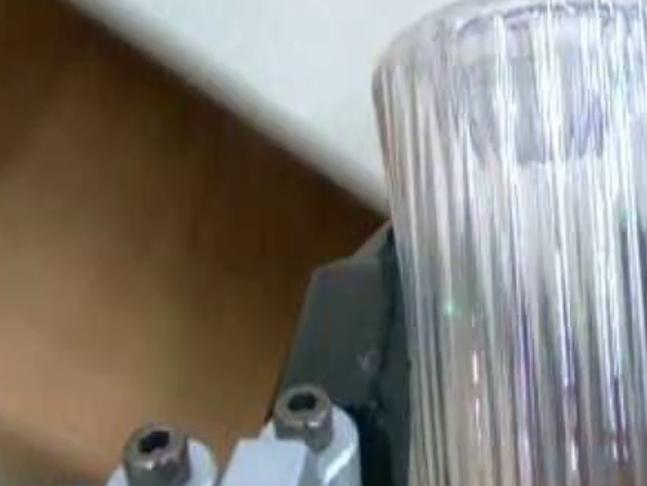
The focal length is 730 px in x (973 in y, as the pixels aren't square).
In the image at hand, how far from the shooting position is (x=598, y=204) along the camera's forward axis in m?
0.098

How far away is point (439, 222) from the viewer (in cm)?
10.6

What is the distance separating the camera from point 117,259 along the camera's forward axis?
1.489ft

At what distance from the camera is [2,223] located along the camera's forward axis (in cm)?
43.8

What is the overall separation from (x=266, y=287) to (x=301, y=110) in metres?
0.234

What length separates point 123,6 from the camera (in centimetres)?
26.4

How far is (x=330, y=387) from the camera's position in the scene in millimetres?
91

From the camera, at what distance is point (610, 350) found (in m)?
0.097

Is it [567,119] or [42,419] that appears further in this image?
[42,419]

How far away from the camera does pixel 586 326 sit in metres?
0.097

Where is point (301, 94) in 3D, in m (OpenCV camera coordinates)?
(-0.006, -0.039, 0.260)

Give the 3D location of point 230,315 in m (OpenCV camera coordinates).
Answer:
(-0.054, 0.034, 0.471)

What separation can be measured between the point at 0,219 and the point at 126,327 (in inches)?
3.08

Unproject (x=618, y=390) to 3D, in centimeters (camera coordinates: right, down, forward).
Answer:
(4.1, 1.6, 9.6)

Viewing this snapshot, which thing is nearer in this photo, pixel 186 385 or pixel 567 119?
pixel 567 119

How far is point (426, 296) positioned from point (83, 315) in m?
0.356

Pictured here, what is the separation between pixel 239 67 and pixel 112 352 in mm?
210

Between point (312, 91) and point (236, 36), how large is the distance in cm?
2.8

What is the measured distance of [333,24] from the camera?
241 millimetres
